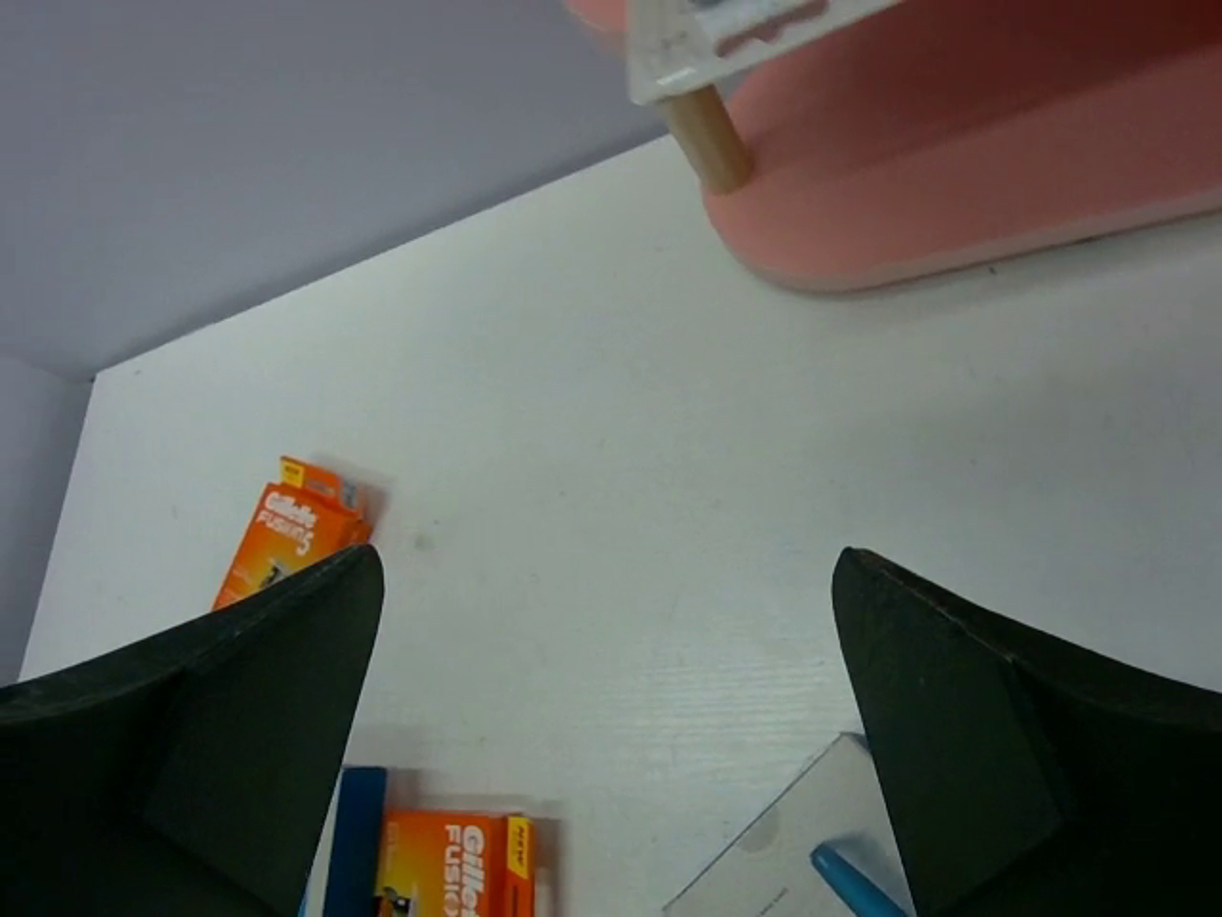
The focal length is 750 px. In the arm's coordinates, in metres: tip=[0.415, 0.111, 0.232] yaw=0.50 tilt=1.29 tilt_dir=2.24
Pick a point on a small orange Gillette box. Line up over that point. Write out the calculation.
Small orange Gillette box: pixel (451, 864)
Where the gripper would land: (861, 663)
Offset right in the picture ≈ -0.207 m
Offset up in the picture ≈ -0.092 m
Picture right, in the arm's axes = (cos(yaw), sin(yaw)) = (cos(0.50), sin(0.50)) = (0.878, 0.479)
Picture up, in the arm's axes = (-sin(yaw), cos(yaw)) = (-0.479, 0.878)
Move = offset right · picture right + offset up · picture up = -0.207 · (0.878, 0.479) + (-0.092) · (-0.479, 0.878) = (-0.138, -0.180) m
Goal = tip + move = (0.415, 0.111) + (-0.138, -0.180) = (0.277, -0.069) m
Length of the move = √((-0.138)² + (-0.180)²) = 0.227 m
Lined up before moving (within 0.02 m)? 0.227 ≥ 0.02, so no
